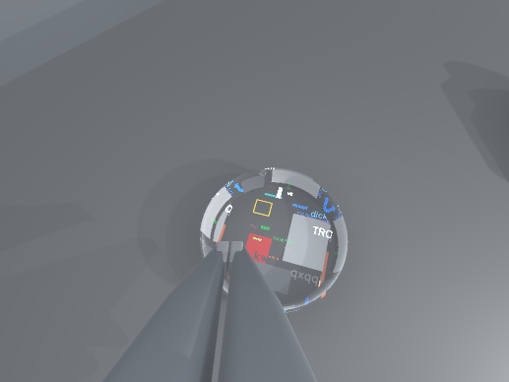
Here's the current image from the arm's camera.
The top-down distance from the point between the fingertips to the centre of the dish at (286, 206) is 2.7 centimeters.
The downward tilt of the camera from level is 64°.
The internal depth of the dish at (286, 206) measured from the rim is 1.6 centimeters.
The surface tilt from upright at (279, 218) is 90°.
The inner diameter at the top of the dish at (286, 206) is 8.5 centimeters.
